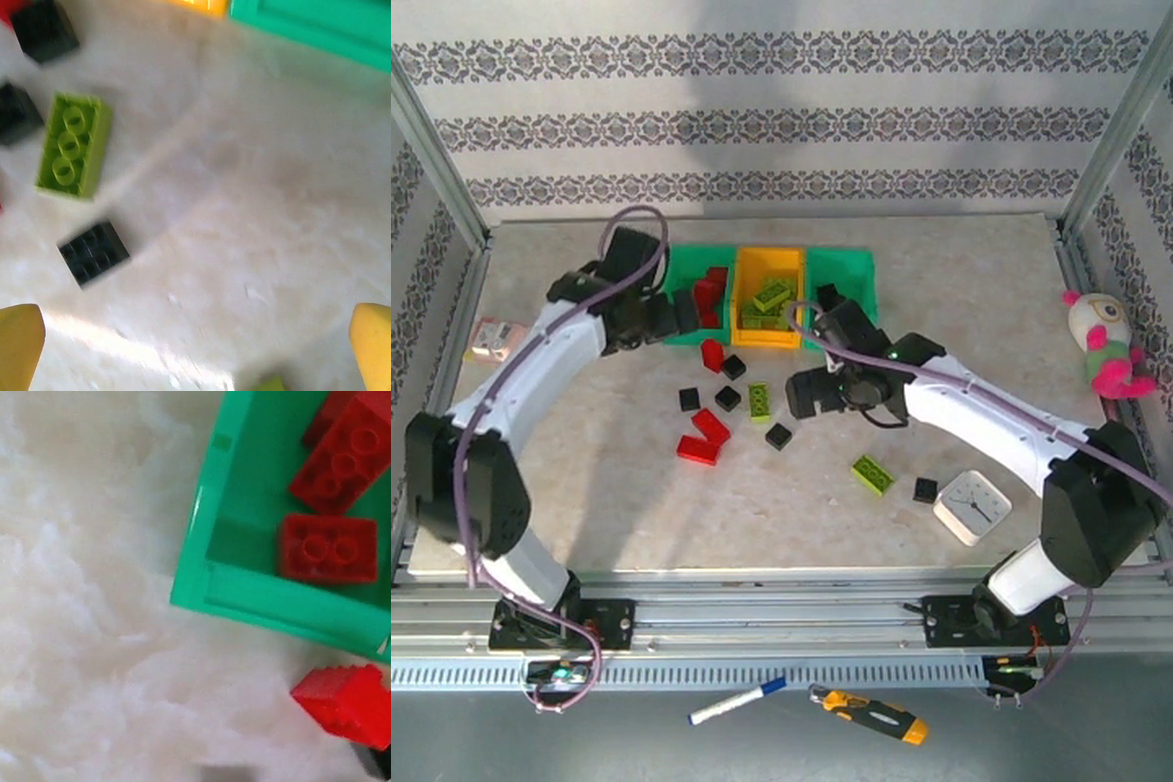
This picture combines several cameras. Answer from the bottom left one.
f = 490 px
Prompt: Would the red studded plastic bricks at pixel 331,549 go between two walls 0.05 m apart? Return JSON.
Response: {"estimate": true}

Prompt: Distance of the red studded plastic bricks at pixel 331,549 from the lens? (Unit: m) Return JSON.
Response: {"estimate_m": 0.245}

Prompt: How much length does the red studded plastic bricks at pixel 331,549 have? (Unit: m) Return JSON.
Response: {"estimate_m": 0.050}

